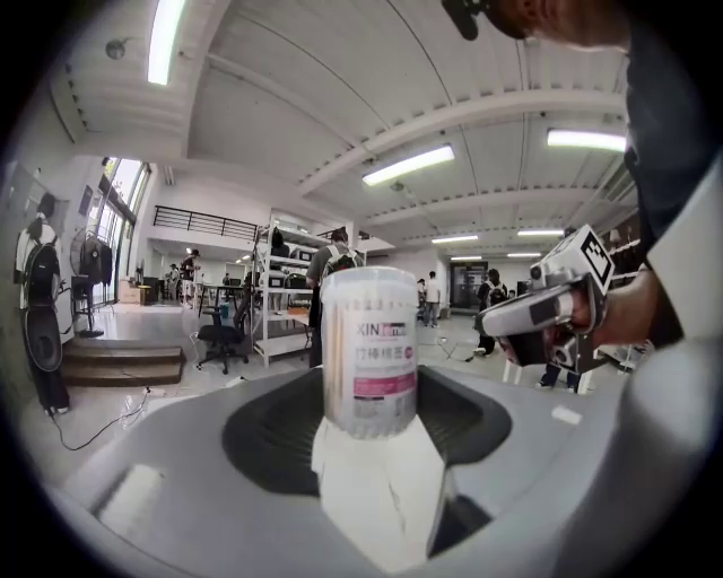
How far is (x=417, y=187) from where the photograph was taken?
266.8cm

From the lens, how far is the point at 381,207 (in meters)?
3.533

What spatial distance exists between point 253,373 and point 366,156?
3006 mm

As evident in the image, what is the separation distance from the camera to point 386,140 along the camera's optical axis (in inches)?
60.79

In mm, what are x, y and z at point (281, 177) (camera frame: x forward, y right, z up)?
(2423, -1373, 1840)

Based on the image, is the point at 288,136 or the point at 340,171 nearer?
the point at 288,136

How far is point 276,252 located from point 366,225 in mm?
2699

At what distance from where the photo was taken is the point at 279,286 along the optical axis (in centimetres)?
228.1

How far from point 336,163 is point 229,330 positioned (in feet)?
8.873

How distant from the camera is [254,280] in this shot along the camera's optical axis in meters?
2.301

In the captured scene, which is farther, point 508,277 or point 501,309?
point 508,277

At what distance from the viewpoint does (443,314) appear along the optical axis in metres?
6.372

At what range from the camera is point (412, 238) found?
5.387 meters

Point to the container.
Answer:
(369, 351)

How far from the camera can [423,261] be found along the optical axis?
5766 millimetres

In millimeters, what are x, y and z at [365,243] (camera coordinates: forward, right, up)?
(5990, 92, 1545)

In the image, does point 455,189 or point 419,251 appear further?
point 419,251

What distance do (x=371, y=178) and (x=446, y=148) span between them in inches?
39.66
